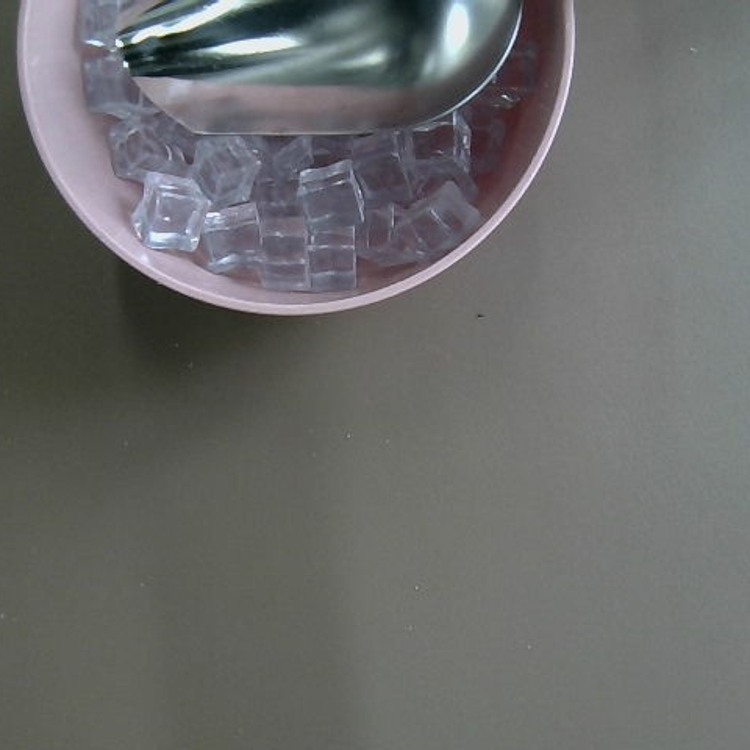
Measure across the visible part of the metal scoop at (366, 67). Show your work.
Physical size ≈ 13.8 cm
Endpoints: (127, 67), (499, 67)
Apparent size = 499 − 127 = 372 px
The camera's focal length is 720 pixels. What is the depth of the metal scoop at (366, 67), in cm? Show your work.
Depth = focal length × physical size / apparent size = 720 × 13.8 / 372 = 26.7 cm
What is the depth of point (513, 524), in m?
0.344
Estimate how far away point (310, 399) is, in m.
0.349
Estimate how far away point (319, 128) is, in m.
0.273
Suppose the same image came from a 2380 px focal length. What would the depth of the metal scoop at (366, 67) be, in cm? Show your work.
Depth = focal length × physical size / apparent size = 2380 × 13.8 / 372 = 88.3 cm
